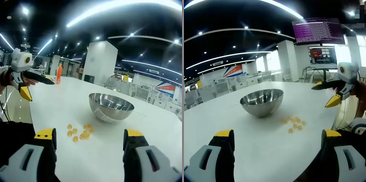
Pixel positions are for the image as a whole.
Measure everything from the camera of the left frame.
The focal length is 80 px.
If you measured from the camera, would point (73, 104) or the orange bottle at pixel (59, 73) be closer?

Point (73, 104).

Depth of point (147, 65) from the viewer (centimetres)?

About 437.1 centimetres.

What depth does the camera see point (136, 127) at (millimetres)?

About 320 millimetres.

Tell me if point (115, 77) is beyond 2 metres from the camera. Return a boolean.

True

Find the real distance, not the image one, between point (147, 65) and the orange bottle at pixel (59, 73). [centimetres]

About 580.9 centimetres.

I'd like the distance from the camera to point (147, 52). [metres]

About 2.905 metres.

